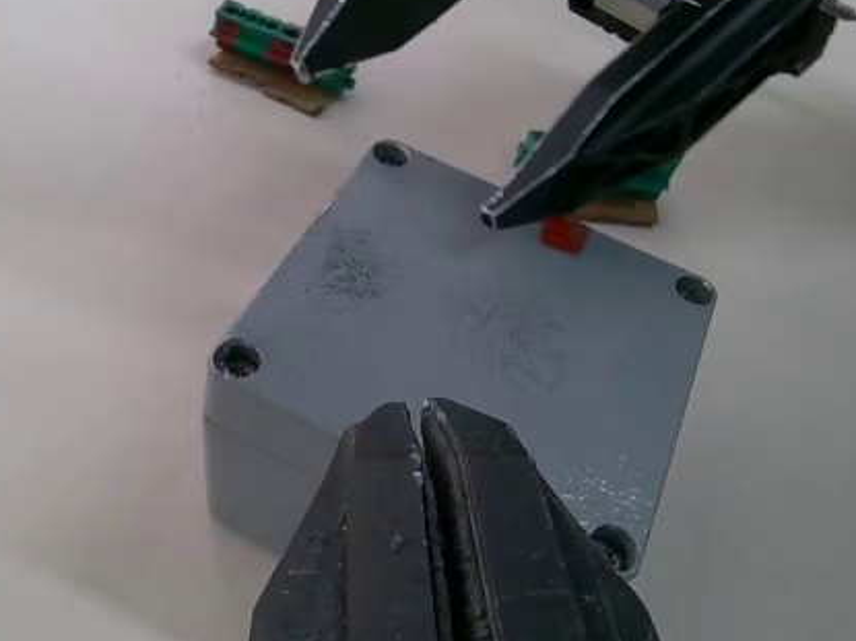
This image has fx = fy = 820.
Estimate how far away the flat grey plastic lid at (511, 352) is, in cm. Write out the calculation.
Physical span ~ 6.8 cm
Endpoints: (287, 257), (679, 424)
Span in pixels = sqrt((679 - 287)**2 + (424 - 257)**2) = 426 px
Distance = focal length * physical span / span in pixels = 820 * 6.8 / 426 = 13.1 cm
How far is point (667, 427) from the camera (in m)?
0.127
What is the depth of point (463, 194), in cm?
14.3
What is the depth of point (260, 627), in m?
0.062
